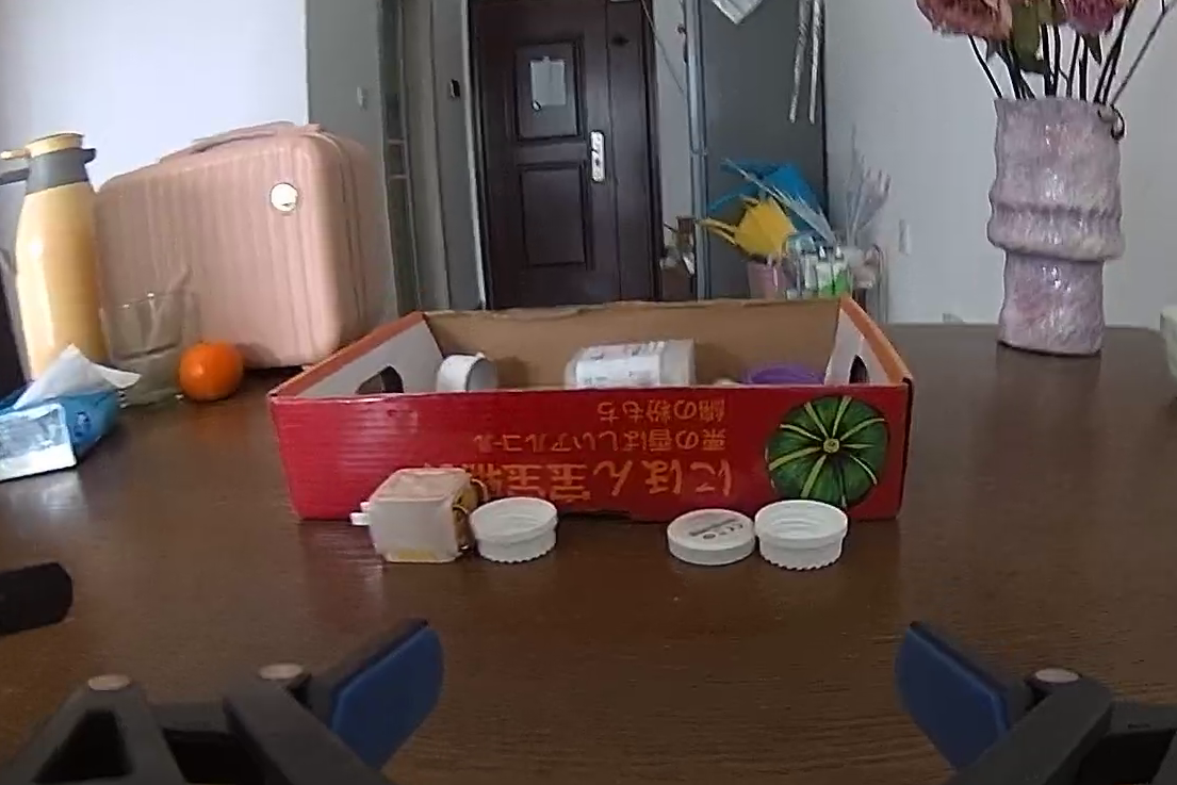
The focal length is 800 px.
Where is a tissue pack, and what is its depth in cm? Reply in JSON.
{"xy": [46, 436], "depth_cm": 47.2}
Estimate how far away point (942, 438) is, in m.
0.47
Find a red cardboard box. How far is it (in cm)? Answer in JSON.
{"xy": [644, 455], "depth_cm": 36.5}
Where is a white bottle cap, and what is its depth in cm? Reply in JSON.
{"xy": [703, 537], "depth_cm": 34.6}
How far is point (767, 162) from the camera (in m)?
3.03
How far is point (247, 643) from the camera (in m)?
0.28
